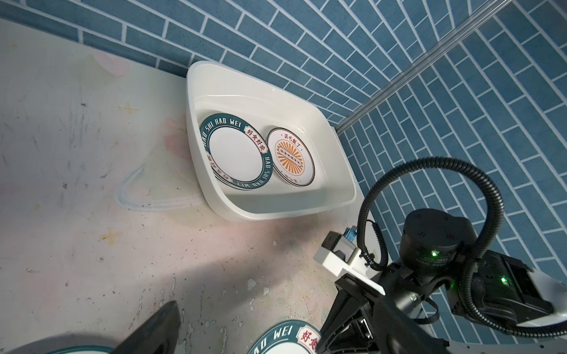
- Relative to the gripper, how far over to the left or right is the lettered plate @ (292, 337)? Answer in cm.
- Close to 2.8 cm right.
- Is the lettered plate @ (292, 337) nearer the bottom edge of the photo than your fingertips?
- Yes.
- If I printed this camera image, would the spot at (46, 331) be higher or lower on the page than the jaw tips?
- The spot at (46, 331) is lower in the camera image.
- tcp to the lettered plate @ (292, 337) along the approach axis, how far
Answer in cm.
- The lettered plate @ (292, 337) is 15.6 cm ahead.
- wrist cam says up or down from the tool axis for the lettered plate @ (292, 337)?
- Go down to aim at the lettered plate @ (292, 337).
